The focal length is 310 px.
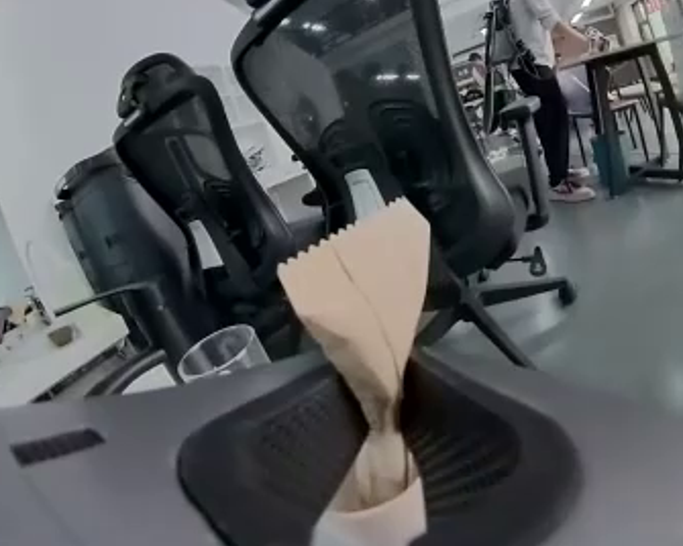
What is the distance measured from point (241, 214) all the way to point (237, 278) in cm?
19.1

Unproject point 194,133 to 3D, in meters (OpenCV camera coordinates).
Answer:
(-0.417, -0.364, 0.763)

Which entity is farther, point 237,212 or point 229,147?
point 237,212

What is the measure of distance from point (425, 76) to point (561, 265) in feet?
3.250

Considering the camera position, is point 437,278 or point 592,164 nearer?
point 437,278

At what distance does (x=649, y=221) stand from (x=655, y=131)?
915 millimetres

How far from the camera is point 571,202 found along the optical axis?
55.78 inches

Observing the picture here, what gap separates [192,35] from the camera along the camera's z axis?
92.53 inches

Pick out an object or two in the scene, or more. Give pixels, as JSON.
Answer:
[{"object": "toothbrush", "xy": [363, 276]}]

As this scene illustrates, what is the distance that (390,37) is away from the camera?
15.73 inches

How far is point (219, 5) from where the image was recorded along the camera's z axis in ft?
8.522

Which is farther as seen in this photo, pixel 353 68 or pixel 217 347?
pixel 353 68

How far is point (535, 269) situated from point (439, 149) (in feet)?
1.353

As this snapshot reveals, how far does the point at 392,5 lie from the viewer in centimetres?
35.5

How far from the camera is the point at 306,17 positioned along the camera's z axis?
1.404ft

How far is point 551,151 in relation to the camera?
145.2cm

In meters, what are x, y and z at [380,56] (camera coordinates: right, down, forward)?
(0.058, -0.366, 0.435)

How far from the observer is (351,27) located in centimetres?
41.4
